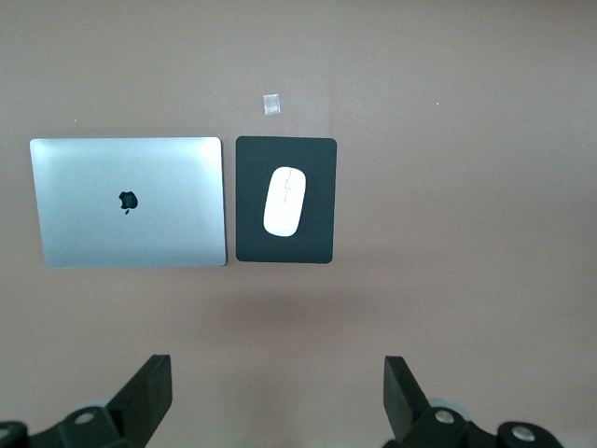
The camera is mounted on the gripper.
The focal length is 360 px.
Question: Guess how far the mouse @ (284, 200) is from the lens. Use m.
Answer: about 0.590m

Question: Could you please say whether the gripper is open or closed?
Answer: The gripper is open.

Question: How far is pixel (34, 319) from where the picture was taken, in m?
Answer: about 0.629m

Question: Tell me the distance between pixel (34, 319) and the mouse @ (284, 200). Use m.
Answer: about 0.490m

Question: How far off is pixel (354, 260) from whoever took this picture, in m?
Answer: about 0.617m

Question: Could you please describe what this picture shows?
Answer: A closed silver laptop lies on a plain beige surface beside a white mouse on a dark mouse pad, with a small pale square above them and black gripper parts at the bottom edge.

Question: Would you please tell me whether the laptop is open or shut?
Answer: The laptop is shut.

